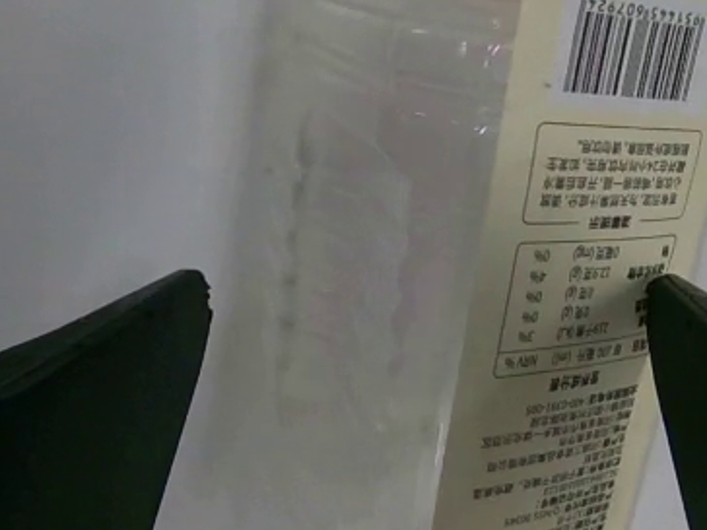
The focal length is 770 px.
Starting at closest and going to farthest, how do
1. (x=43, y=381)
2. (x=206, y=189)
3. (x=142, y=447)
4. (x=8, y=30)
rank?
(x=43, y=381) < (x=142, y=447) < (x=8, y=30) < (x=206, y=189)

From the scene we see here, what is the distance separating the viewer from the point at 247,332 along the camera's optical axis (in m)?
0.23

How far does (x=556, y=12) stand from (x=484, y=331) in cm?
5.4

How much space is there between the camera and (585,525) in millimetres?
161

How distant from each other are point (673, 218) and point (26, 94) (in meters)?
0.15

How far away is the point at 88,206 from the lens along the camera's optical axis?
0.20 metres

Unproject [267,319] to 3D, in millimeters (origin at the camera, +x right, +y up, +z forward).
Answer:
(-24, -15, 224)

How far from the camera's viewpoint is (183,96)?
0.645 ft

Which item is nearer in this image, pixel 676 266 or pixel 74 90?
pixel 676 266

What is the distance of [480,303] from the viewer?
0.13 metres

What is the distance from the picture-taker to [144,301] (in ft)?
0.43

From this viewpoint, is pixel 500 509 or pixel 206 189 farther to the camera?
pixel 206 189

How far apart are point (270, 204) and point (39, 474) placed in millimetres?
120

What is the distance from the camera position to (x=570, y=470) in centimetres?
15.3

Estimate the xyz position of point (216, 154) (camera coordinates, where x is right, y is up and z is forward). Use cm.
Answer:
(-3.5, 2.9, 20.3)

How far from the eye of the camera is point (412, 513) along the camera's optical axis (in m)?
0.15

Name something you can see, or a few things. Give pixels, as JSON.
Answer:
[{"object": "wide labelled bottle", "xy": [494, 82]}]

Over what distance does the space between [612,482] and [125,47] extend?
0.15 metres
